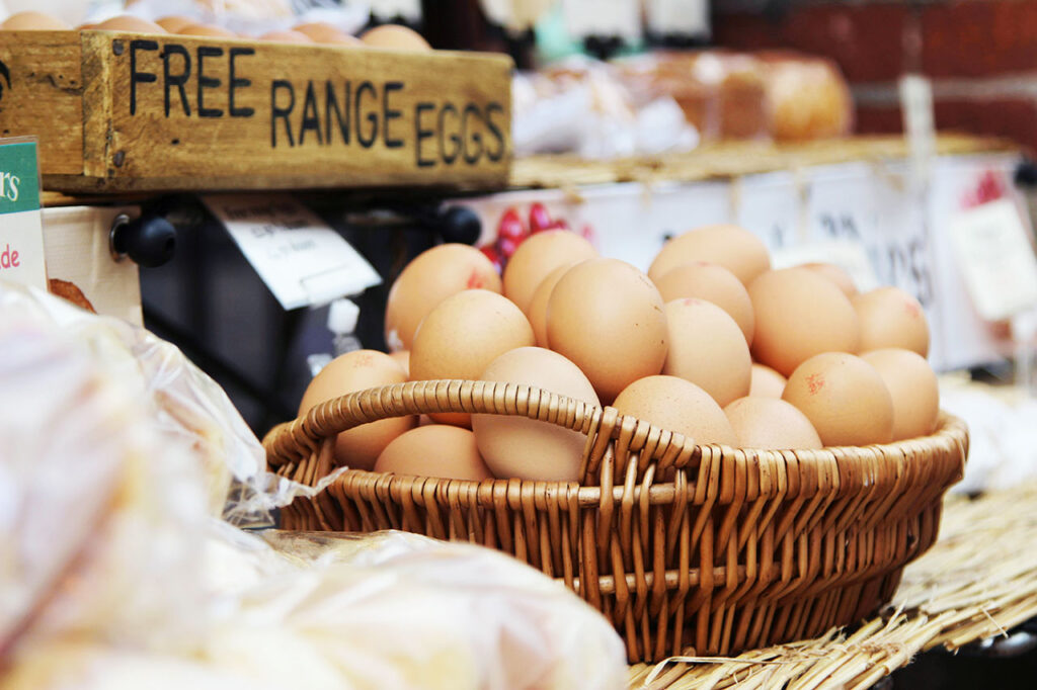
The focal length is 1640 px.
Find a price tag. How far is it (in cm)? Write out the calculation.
Location: (293, 249)
Opposite edges: (206, 197), (359, 292)
Span in the image = √((359 - 206)² + (292 - 197)²) = 180 px
Real span ≈ 9.6 cm
Depth = focal length · real span / span in the image = 1640 · 9.6 / 180 = 87.5 cm
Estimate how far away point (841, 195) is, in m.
1.269
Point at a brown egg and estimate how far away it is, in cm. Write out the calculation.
Location: (608, 324)
Opposite edges: (580, 263), (635, 380)
Span in the image = √((635 - 580)² + (380 - 263)²) = 129 px
Real span ≈ 5.8 cm
Depth = focal length · real span / span in the image = 1640 · 5.8 / 129 = 73.7 cm
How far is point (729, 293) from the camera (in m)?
0.808
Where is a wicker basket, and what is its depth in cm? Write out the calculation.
Location: (652, 516)
Opposite edges: (268, 459), (927, 547)
Span in the image = √((927 - 268)² + (547 - 459)²) = 665 px
Real span ≈ 28.5 cm
Depth = focal length · real span / span in the image = 1640 · 28.5 / 665 = 70.3 cm
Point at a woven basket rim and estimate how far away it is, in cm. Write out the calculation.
Location: (589, 421)
Opposite edges: (272, 431), (962, 446)
Span in the image = √((962 - 272)² + (446 - 431)²) = 690 px
Real span ≈ 30.1 cm
Depth = focal length · real span / span in the image = 1640 · 30.1 / 690 = 71.5 cm
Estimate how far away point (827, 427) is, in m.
0.758
